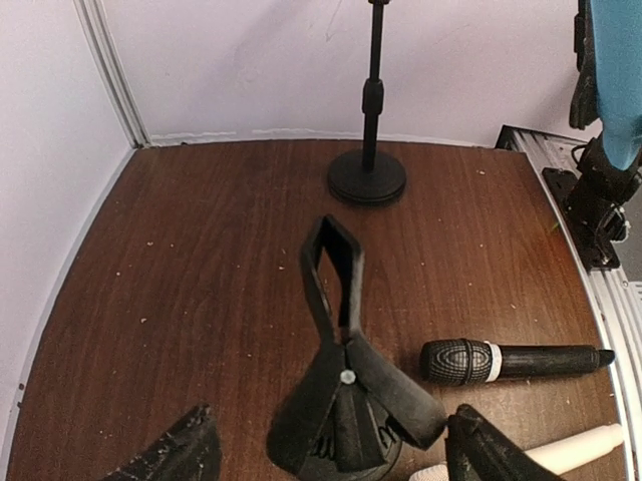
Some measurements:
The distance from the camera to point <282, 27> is 432 mm.
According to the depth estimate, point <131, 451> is 253 mm from the camera.
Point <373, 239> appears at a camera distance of 401 mm.
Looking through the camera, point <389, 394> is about 86 mm away.
